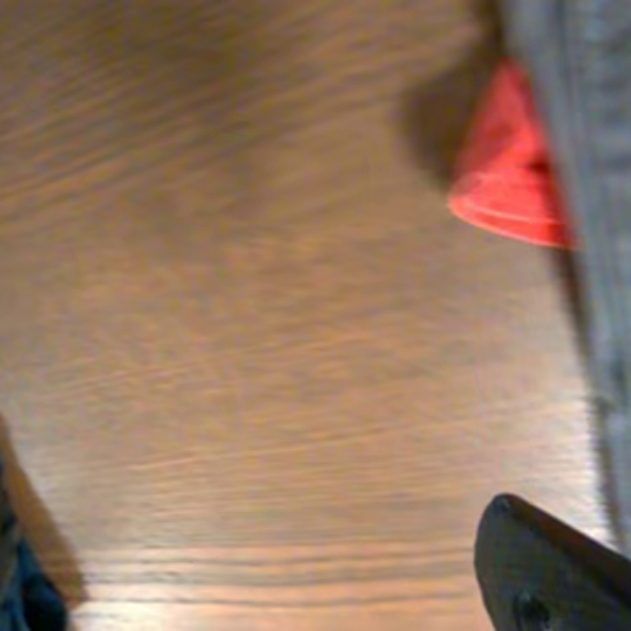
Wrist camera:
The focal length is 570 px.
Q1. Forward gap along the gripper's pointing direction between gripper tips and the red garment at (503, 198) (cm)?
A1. About 8.0 centimetres.

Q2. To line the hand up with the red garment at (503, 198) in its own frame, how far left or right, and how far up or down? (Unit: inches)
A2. Right: 2.7 inches / up: 1.4 inches.

